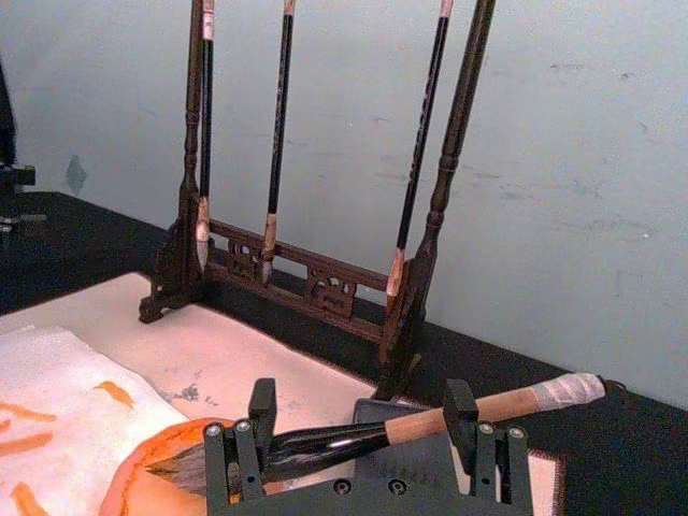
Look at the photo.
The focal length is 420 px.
The spot at pixel x=581, y=182 is at a depth of 394 mm.
The spot at pixel x=676, y=287 sits 380 mm from the camera.
The additional distance from the camera to the spot at pixel x=366, y=191, beyond the spot at pixel x=203, y=91, is 137 mm.
distance from the spot at pixel x=499, y=292 to the spot at pixel x=676, y=287 is roughly 154 mm
The range from the camera to the spot at pixel x=370, y=230 is 515 mm.
